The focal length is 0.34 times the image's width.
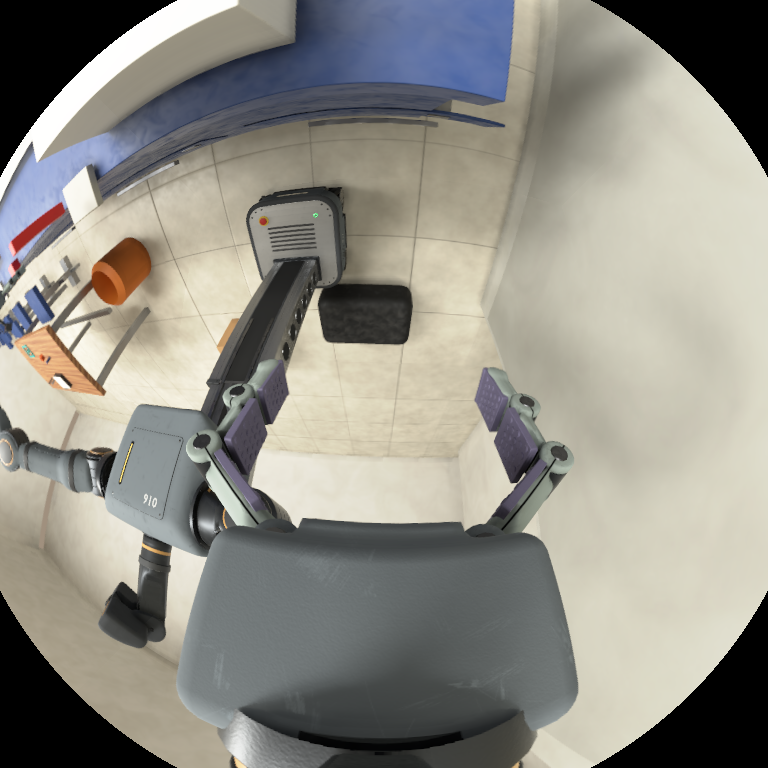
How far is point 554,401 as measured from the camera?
2.459 ft

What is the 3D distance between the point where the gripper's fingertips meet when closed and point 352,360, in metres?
1.867

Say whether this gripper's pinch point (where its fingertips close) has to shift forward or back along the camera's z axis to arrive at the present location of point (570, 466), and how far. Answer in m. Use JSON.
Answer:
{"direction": "back", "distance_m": 0.064}

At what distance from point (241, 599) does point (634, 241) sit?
0.784 meters

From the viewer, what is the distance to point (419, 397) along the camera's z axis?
237.9cm

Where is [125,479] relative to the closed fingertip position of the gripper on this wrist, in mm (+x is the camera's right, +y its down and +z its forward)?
(-450, 169, 137)

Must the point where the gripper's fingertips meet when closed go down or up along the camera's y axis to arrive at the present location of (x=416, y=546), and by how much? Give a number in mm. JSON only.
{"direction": "down", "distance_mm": 35}

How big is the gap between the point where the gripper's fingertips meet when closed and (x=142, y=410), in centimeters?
52.6

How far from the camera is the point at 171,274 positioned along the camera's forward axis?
125.4 centimetres

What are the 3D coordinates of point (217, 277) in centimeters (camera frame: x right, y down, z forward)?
(-104.9, -67.1, 133.2)

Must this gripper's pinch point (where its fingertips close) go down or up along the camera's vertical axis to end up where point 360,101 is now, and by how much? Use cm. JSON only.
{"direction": "up", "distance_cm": 57.9}

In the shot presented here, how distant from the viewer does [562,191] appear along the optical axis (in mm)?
564

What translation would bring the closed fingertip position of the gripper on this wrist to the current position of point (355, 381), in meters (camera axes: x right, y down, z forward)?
(-0.239, -0.019, 2.060)

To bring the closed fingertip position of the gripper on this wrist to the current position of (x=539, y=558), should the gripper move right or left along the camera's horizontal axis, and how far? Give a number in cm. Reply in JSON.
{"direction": "right", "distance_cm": 3.3}

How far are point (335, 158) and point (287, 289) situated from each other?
665mm

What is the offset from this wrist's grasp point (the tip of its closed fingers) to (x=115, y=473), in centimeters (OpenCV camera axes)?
(-49.1, 16.6, 13.9)

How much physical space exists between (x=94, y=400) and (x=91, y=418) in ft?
5.942

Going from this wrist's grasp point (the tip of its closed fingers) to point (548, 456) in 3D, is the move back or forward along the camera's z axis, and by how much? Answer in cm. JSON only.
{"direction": "back", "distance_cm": 6.0}

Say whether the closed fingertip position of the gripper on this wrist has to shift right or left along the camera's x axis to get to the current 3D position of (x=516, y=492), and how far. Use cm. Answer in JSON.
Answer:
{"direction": "right", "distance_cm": 4.2}

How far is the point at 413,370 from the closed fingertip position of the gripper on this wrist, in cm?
194.3
